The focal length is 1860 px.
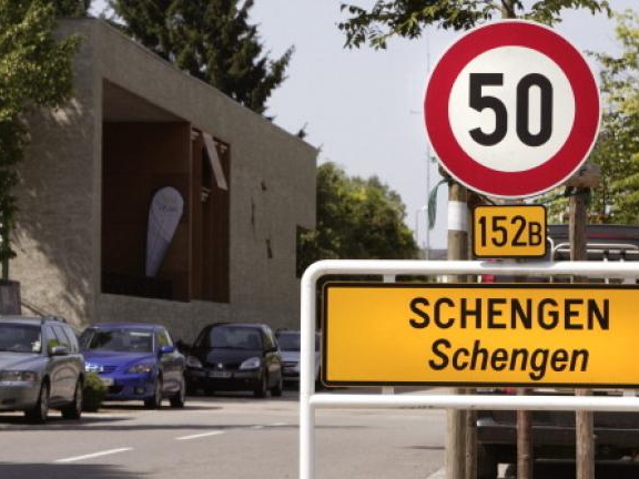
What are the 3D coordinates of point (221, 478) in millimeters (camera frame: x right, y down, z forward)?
(-857, 2087, 16241)

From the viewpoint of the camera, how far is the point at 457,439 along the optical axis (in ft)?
31.5

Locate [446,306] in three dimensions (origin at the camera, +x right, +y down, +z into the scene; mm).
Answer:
(467, 247, 6831)

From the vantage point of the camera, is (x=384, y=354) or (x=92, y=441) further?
(x=92, y=441)

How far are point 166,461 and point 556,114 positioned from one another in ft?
38.4

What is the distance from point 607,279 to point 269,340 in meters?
34.2

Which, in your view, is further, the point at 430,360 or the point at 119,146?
the point at 119,146

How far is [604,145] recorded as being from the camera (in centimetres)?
4614

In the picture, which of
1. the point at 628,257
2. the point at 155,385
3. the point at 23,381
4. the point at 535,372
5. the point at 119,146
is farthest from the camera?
the point at 119,146

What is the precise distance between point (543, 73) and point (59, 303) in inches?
1525

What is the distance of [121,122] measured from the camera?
183 ft

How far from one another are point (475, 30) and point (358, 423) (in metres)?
21.3

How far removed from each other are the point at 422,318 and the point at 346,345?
0.30m

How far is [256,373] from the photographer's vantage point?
1575 inches

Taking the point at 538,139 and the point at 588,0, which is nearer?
the point at 538,139

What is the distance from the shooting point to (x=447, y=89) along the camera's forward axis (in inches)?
284

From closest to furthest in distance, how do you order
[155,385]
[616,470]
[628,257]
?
[628,257] → [616,470] → [155,385]

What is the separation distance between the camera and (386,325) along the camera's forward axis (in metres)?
6.85

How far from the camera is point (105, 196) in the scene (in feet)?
182

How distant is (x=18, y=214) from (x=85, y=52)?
4.20 meters

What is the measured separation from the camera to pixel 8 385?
2497 centimetres

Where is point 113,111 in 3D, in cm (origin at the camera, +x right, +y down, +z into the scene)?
(-587, -365, 5314)

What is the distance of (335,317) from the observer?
22.6ft
